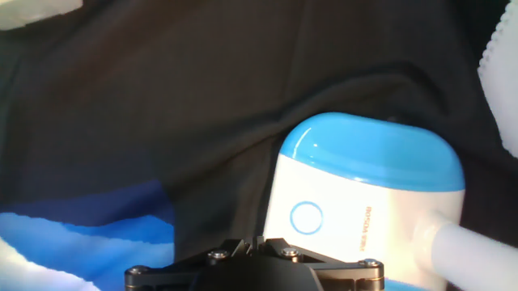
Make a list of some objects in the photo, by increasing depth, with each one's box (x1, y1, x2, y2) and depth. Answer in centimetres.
white plastic object: [414, 212, 518, 291]; 23.4 cm
white plastic object: [264, 154, 464, 291]; 28.3 cm
blue and white device: [264, 113, 465, 291]; 28.3 cm

